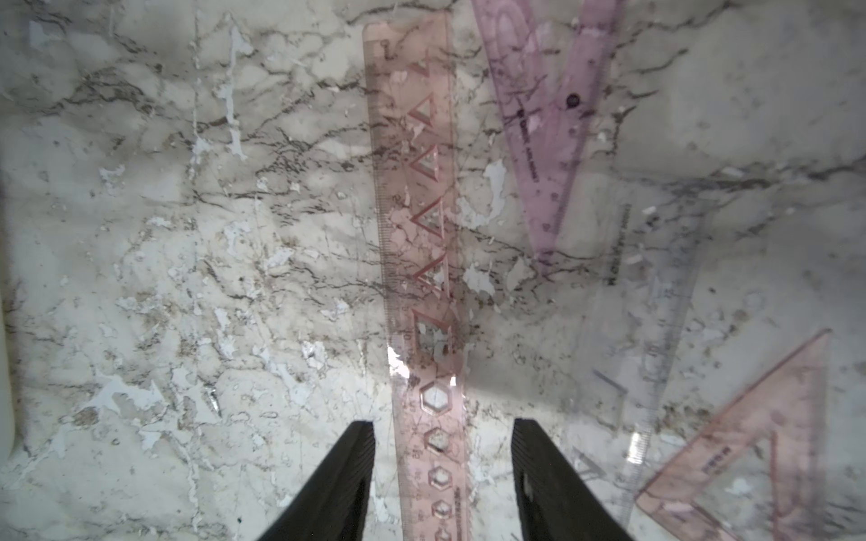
Imagine a barrier running down the right edge of the frame. Which would be nearer to it sideways, the purple set square located at (549, 118) or the pink set square located at (758, 445)?
A) the pink set square
B) the purple set square
A)
In the camera's view, shifting the gripper which way, left or right, would widen the sideways gap to the pink set square located at (758, 445)?
A) left
B) right
A)
A tool is carried from the long pink straight ruler located at (418, 224) straight over to the purple set square located at (549, 118). Does it head right or left in the picture?
A) right
B) left
A)
Printing this photo line by line beginning at the top, would the purple set square located at (549, 118) start printing later than the pink set square located at (758, 445)?
A) no
B) yes
A)
